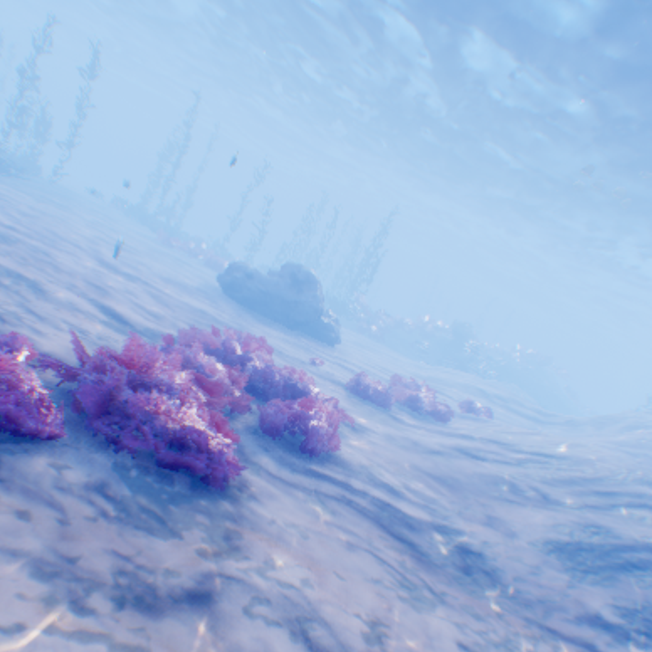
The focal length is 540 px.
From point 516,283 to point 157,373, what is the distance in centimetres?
7338

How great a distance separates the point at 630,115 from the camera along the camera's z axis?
21.9 meters

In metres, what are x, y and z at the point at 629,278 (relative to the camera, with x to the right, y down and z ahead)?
(23.91, -3.44, 43.97)

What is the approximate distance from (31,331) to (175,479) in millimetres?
3246

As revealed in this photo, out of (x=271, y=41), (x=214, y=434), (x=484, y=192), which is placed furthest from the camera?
(x=484, y=192)

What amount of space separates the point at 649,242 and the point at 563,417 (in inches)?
698

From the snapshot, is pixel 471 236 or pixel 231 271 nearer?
pixel 231 271

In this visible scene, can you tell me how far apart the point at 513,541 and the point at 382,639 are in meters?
3.66

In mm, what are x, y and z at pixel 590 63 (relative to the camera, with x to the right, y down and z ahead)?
(9087, -8878, 20028)

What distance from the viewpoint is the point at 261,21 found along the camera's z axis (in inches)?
1213

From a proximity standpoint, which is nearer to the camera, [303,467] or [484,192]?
[303,467]

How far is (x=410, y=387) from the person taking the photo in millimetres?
15404

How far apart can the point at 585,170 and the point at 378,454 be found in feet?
70.2

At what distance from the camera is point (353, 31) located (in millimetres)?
26573

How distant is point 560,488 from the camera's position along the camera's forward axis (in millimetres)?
8901

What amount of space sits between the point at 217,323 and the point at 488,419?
925 cm

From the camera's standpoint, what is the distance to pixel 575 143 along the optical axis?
26395 millimetres

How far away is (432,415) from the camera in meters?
13.5

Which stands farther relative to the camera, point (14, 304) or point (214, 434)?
point (14, 304)

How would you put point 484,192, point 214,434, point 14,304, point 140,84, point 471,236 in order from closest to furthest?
point 214,434
point 14,304
point 484,192
point 471,236
point 140,84

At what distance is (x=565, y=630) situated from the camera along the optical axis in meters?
5.16

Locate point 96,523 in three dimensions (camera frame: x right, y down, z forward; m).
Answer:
(-1.59, 1.38, 3.54)

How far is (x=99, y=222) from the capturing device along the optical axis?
23327 mm
